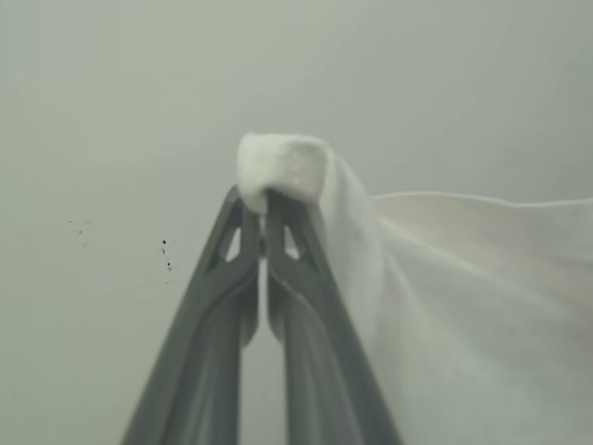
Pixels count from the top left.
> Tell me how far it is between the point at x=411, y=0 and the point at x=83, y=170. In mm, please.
500 millimetres.
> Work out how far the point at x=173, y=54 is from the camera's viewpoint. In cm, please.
57.3 centimetres.
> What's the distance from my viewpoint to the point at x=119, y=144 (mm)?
542 millimetres.
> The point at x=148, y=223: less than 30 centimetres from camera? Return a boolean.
False
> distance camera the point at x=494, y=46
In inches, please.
28.0 inches.
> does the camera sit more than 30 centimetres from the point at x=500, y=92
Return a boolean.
True
